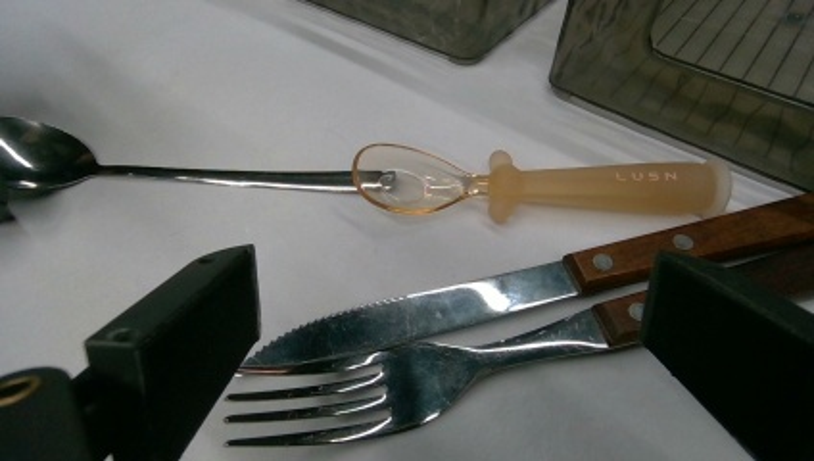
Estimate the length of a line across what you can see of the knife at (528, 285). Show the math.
Real size: about 1.3 cm
Endpoints: (524, 269), (534, 306)
Size in the image = sqrt((534 - 524)^2 + (306 - 269)^2) = 38 px
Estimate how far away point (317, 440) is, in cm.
11.1
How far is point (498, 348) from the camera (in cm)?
12.2
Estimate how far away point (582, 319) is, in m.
0.123
